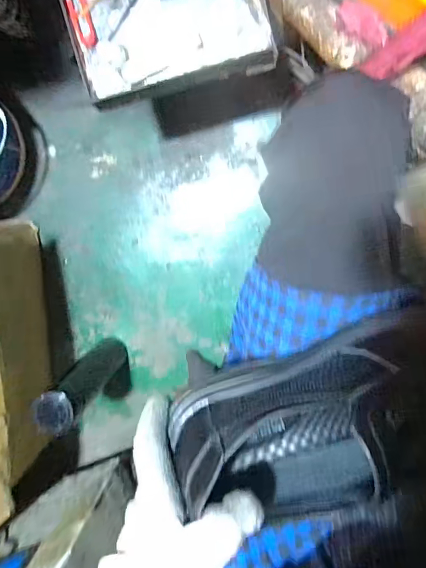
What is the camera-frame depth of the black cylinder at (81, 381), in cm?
68.7
